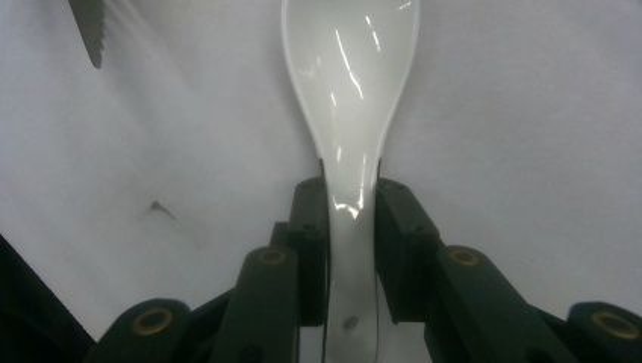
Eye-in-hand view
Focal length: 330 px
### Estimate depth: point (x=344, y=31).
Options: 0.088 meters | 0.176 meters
0.088 meters

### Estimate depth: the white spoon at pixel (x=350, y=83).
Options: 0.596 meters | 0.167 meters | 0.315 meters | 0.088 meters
0.088 meters

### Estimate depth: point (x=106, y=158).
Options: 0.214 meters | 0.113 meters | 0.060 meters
0.113 meters

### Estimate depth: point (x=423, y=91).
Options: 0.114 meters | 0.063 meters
0.114 meters

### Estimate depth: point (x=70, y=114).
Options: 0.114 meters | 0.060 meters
0.114 meters

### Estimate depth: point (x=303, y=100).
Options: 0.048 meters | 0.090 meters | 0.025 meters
0.090 meters

